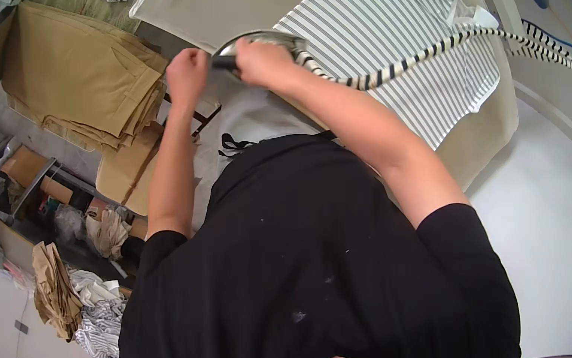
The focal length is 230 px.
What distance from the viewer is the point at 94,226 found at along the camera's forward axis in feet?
3.876

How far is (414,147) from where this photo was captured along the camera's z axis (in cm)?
26.8

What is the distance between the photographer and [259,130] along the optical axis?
499 mm

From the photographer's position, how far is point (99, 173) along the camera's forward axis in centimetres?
67.4

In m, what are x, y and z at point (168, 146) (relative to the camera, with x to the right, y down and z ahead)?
(-0.215, -0.063, 0.386)

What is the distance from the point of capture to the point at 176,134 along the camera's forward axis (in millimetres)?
388

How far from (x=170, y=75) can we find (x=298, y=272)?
1.381ft

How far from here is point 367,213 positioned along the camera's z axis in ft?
0.856

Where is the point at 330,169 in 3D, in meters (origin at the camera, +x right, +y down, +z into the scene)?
(0.064, -0.015, 0.329)

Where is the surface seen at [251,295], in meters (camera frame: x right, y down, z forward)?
(-0.029, 0.098, 0.178)

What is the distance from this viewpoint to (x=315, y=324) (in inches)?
6.53

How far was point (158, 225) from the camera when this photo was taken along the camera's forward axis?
14.34 inches

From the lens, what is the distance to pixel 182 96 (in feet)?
1.253
